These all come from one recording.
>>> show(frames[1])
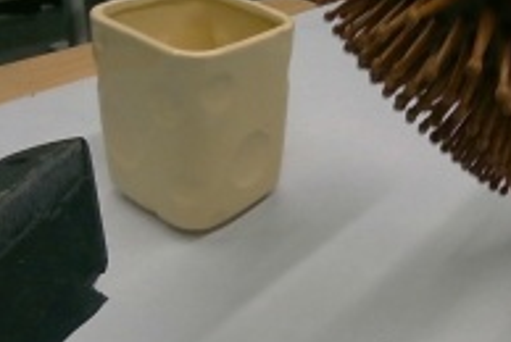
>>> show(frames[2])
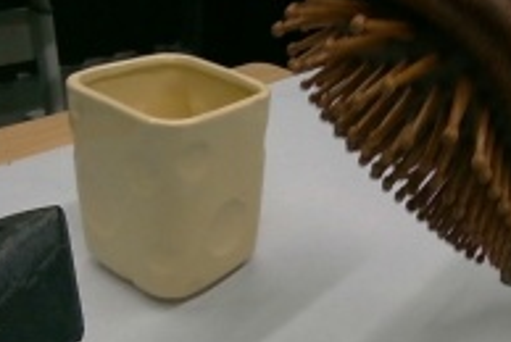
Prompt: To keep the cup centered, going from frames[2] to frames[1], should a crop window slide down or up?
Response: up

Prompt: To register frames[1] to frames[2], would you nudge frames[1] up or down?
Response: down

